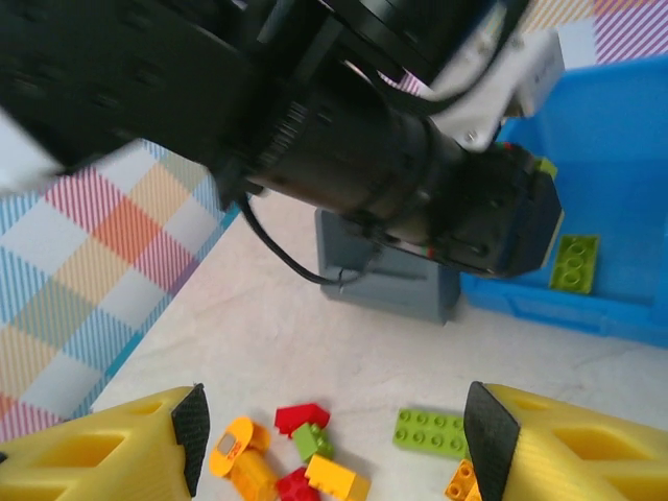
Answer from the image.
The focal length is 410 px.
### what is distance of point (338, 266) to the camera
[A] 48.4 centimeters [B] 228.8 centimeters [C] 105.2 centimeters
A

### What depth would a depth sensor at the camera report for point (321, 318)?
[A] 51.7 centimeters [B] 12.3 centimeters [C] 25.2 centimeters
A

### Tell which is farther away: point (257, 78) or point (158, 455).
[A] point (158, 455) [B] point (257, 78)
B

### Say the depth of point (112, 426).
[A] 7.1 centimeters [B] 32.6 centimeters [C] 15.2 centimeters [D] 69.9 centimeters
A

